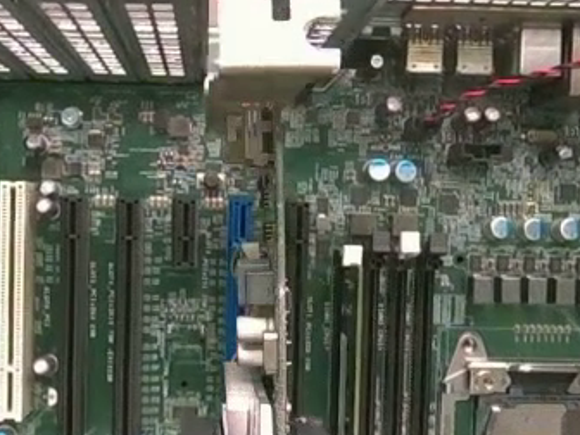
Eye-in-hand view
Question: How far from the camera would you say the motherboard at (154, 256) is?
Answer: Approx. 25.0 centimeters

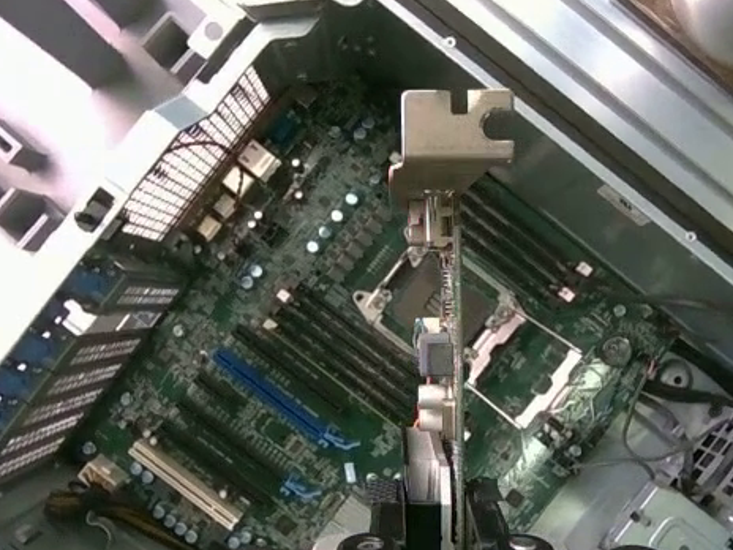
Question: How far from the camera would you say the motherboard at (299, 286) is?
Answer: Approx. 41.4 centimeters

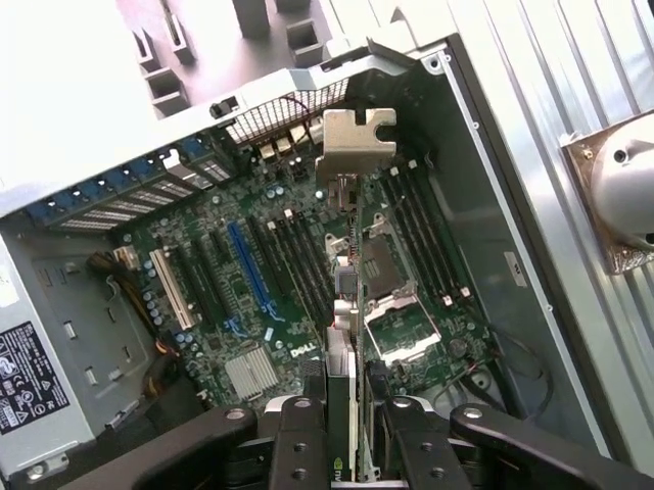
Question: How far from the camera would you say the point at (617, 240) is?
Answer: Approx. 45.4 centimeters

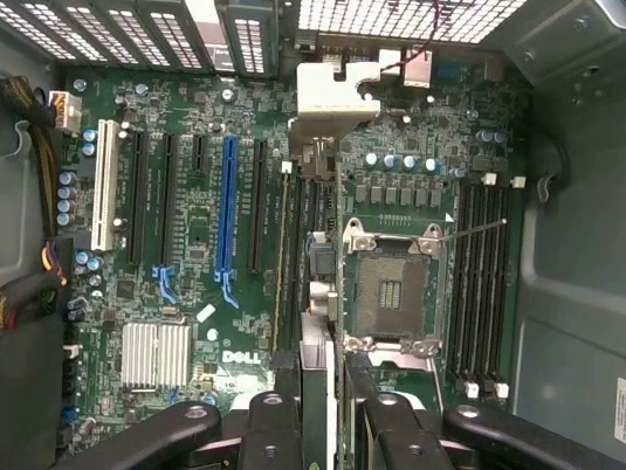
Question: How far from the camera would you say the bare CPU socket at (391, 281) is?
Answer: Approx. 32.3 centimeters

